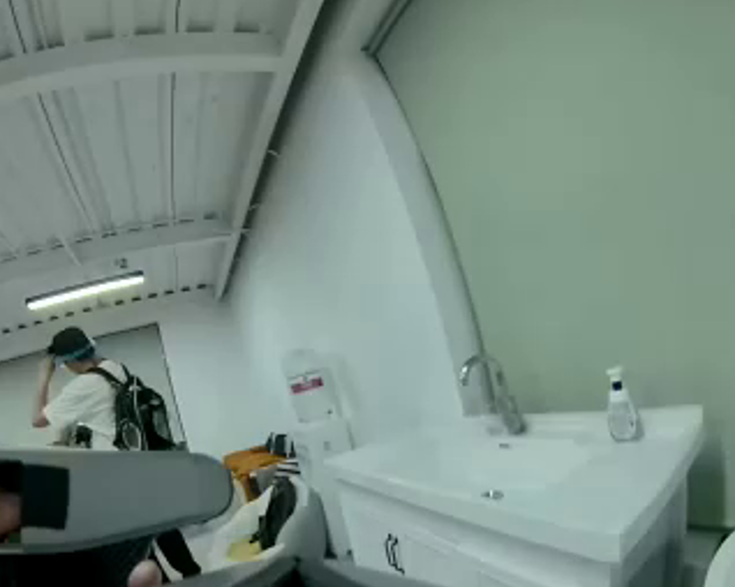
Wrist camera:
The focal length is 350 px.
Ranking the surface at (x=331, y=190) and the surface at (x=95, y=202) by depth, the farther comes out as the surface at (x=95, y=202).
In the depth comparison of the surface at (x=558, y=449) and the surface at (x=461, y=400), the closer one is the surface at (x=558, y=449).
Out of the surface at (x=278, y=98) and the surface at (x=521, y=266), the one further from the camera is the surface at (x=278, y=98).
From where the picture was taken, the surface at (x=128, y=317) is about 385 cm away.
The distance separating the surface at (x=558, y=449) and the surface at (x=128, y=317) is roughly 465 cm.
